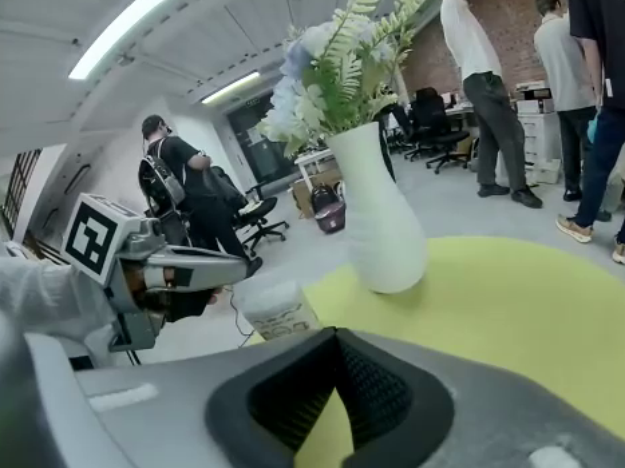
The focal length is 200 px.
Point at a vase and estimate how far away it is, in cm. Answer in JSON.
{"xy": [387, 250], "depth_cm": 21.5}
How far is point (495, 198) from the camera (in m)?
1.484
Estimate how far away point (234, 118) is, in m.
4.288
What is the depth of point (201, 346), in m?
1.155
